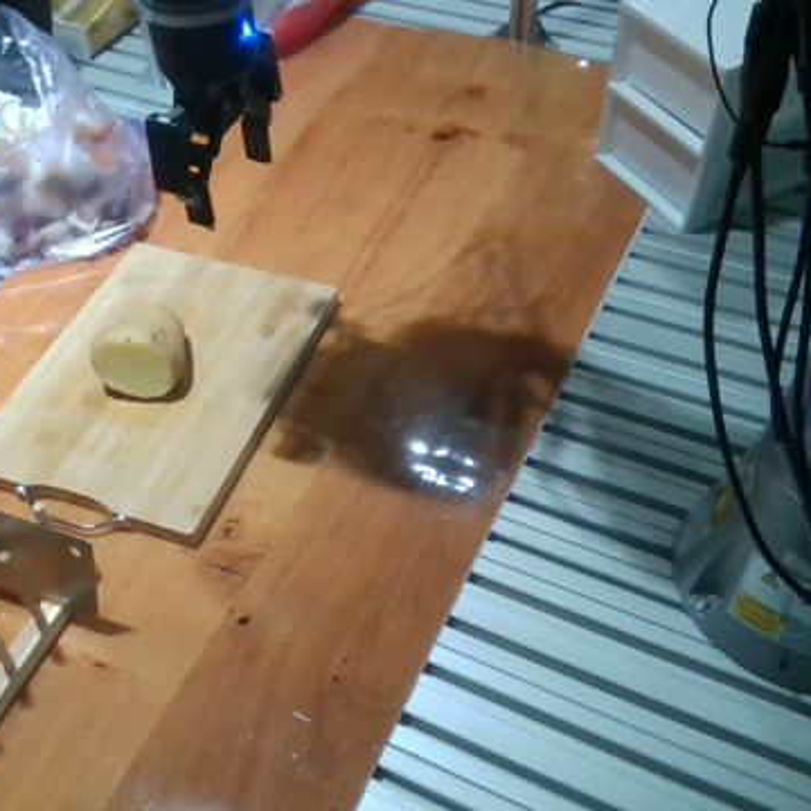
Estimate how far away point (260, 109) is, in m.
0.807
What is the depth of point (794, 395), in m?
0.693
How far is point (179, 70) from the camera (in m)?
0.724
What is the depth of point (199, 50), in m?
0.708
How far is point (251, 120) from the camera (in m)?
0.838
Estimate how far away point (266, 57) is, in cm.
80.3
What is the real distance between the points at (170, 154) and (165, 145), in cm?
0.7
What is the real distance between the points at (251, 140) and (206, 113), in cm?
10.3
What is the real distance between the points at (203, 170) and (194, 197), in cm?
2.2
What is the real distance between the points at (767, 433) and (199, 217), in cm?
44.2
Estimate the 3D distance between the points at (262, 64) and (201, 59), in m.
0.100
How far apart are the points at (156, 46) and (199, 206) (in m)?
0.121
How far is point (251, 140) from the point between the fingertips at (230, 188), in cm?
4.6
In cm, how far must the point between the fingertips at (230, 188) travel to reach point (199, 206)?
5.7
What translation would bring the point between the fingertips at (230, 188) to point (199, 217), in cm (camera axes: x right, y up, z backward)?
-1.9, -3.2, 4.4
